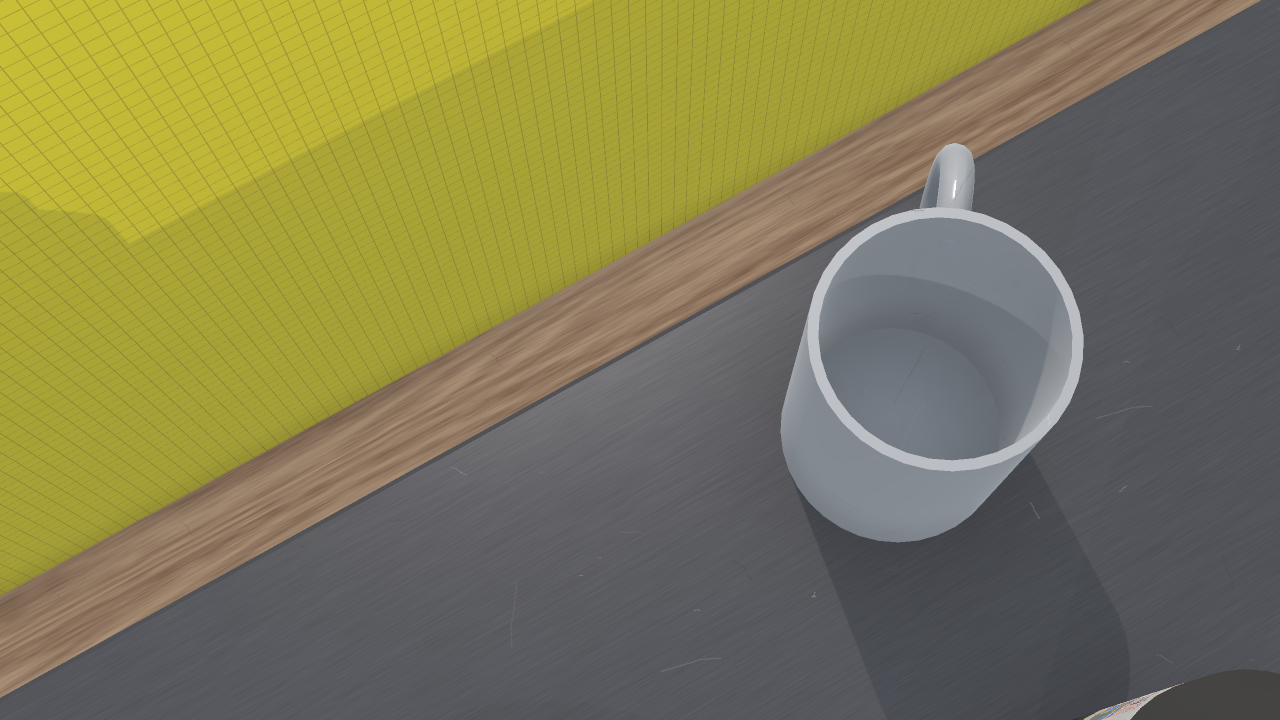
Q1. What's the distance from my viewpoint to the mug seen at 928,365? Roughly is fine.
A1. around 0.58 meters

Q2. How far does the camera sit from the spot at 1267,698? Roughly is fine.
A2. around 0.39 meters

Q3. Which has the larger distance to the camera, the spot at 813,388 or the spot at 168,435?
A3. the spot at 168,435

